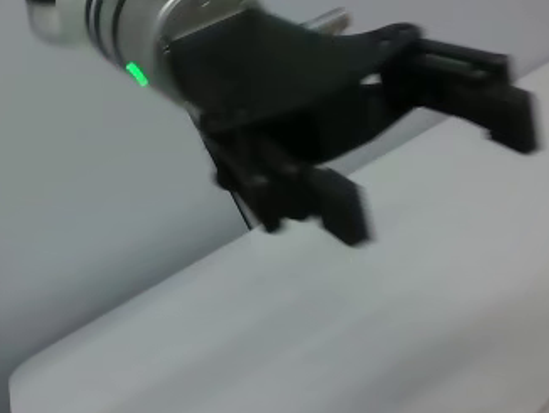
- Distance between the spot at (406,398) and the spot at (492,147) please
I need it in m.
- approx. 0.326 m
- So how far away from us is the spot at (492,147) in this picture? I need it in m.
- approx. 0.793 m
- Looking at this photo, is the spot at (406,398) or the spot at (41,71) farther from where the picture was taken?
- the spot at (41,71)
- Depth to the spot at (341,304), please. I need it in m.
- approx. 0.653 m
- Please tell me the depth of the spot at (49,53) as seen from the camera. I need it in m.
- approx. 0.811 m
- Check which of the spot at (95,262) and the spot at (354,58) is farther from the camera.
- the spot at (95,262)
